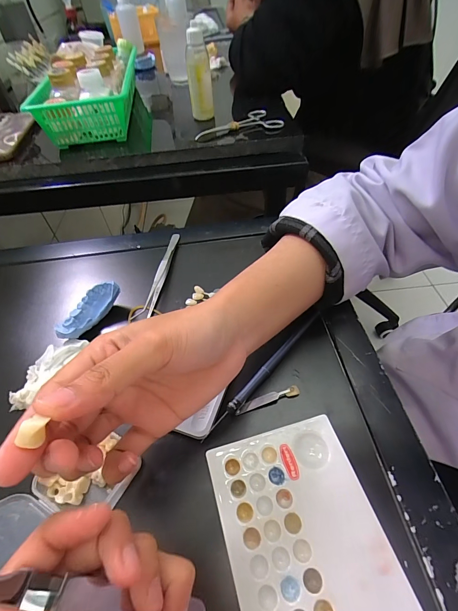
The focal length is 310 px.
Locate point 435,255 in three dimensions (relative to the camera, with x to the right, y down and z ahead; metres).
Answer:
(0.200, -0.048, 0.299)

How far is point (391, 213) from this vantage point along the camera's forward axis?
28.6 centimetres

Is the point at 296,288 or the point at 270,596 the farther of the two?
the point at 296,288

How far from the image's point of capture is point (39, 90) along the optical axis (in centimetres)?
47.7

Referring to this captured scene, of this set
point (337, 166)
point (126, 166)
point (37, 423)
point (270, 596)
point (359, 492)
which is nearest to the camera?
point (37, 423)

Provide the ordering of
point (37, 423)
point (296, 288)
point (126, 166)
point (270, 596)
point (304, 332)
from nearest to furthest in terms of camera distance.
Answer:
point (37, 423) → point (270, 596) → point (296, 288) → point (304, 332) → point (126, 166)

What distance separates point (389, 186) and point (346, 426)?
211 mm

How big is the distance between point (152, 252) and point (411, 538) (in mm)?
355

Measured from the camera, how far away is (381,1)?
479 millimetres

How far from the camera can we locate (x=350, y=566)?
17.7 cm

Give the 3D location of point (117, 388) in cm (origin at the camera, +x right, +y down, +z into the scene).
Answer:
(-5.1, 3.8, 14.3)

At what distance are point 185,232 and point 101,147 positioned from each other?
0.176 metres

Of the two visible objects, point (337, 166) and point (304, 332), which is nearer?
point (304, 332)

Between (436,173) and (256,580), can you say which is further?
(436,173)

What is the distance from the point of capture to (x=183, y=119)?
0.648 metres

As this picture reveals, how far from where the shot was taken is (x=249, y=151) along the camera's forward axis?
16.16 inches

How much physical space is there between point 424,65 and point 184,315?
30.72 inches

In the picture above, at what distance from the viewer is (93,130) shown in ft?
1.353

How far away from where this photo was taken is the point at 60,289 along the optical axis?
39.6cm

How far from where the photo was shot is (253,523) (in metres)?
0.193

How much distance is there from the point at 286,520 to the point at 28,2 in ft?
4.185

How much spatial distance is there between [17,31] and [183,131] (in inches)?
15.01

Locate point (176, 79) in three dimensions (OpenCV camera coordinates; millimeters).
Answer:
(-96, -418, 572)
